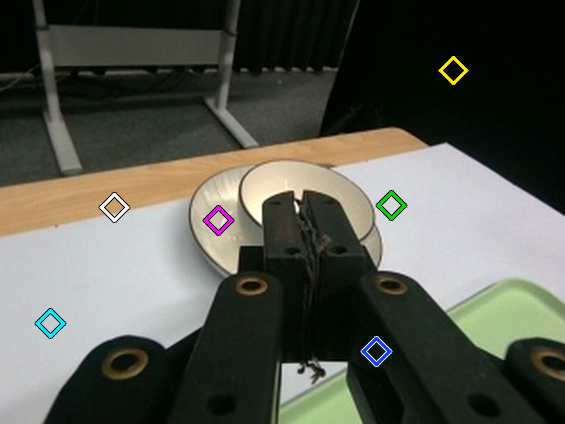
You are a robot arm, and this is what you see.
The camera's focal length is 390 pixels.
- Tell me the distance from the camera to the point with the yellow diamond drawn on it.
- Estimated at 112.0cm.
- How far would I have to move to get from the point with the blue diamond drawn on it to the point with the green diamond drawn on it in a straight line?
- About 42.9cm, straight-line.
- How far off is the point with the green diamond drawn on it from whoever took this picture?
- Depth: 47.8cm.
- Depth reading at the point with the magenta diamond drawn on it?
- The point with the magenta diamond drawn on it sits about 37.0cm away.
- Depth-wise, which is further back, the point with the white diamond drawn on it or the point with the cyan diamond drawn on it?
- It would be the point with the white diamond drawn on it.
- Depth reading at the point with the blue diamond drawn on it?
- 6.6cm or so.
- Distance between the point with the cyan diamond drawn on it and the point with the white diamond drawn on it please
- Roughly 15.7cm.
